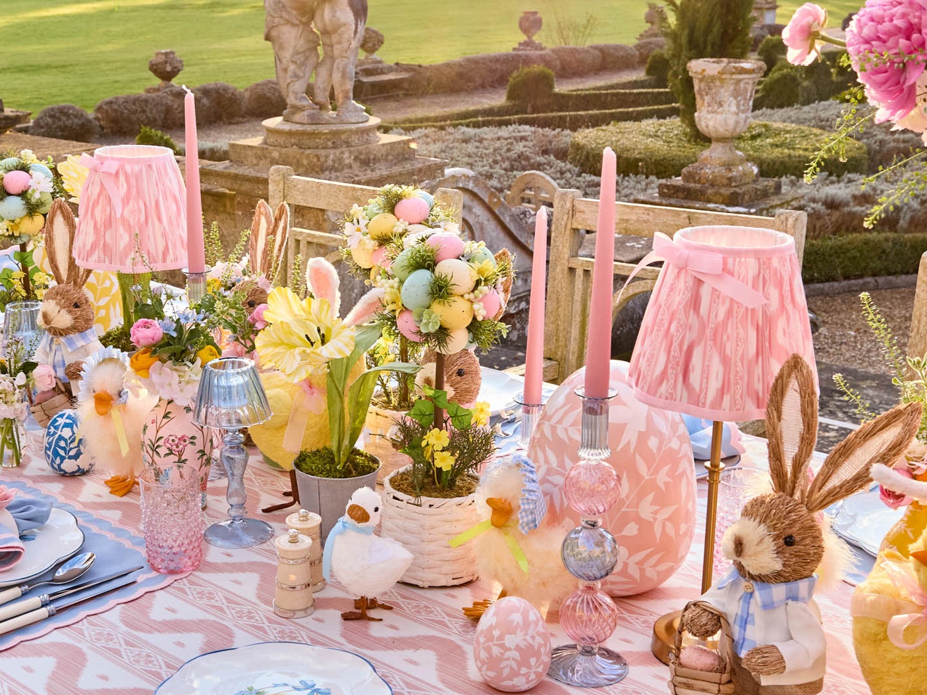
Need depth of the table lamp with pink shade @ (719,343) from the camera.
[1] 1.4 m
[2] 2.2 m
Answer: [1] 1.4 m
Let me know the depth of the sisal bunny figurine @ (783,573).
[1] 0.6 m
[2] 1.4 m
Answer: [2] 1.4 m
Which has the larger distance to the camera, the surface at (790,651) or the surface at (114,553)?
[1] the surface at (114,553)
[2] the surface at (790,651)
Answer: [1] the surface at (114,553)
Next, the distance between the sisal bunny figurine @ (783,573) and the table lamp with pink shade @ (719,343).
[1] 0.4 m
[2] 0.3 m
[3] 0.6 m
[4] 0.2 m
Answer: [4] 0.2 m
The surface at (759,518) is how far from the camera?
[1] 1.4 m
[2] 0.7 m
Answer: [1] 1.4 m
